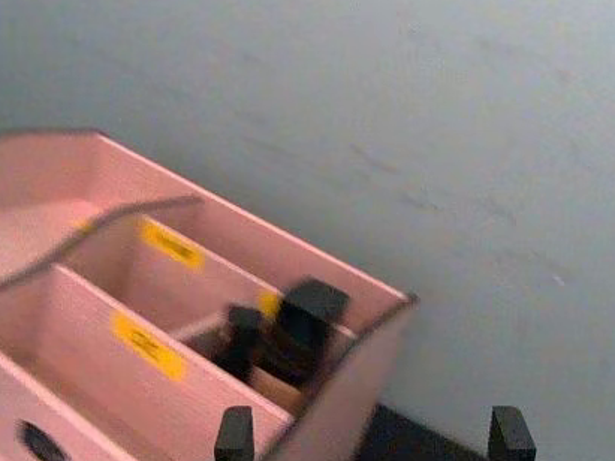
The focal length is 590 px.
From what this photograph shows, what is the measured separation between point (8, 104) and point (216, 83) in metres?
0.23

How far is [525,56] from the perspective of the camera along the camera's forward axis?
0.39 m

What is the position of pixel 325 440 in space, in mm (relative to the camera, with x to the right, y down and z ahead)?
(10, 108, 301)

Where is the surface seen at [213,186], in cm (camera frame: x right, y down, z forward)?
(-7.9, -3.7, 51.0)

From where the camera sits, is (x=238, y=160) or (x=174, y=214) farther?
(x=238, y=160)

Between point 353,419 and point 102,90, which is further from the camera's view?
point 102,90

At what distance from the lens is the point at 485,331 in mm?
438

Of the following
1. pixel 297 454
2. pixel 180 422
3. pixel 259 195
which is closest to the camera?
pixel 297 454

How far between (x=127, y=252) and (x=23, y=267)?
5.9cm

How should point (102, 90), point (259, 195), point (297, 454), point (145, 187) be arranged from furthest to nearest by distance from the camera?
point (102, 90), point (259, 195), point (145, 187), point (297, 454)

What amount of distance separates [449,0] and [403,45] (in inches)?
1.70

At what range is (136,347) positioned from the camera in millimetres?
300

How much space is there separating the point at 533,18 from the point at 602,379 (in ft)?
0.84

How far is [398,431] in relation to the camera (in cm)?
44.6

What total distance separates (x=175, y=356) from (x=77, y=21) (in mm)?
373

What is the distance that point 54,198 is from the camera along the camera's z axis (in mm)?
446

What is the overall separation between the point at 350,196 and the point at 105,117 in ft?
0.79

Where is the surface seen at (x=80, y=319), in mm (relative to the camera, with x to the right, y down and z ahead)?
(-120, 47, 320)

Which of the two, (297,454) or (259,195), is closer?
(297,454)

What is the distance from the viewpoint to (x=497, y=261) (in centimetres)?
42.4

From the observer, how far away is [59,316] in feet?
1.08

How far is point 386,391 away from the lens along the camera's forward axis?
0.48 m

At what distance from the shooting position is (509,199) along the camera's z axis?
41.1 centimetres
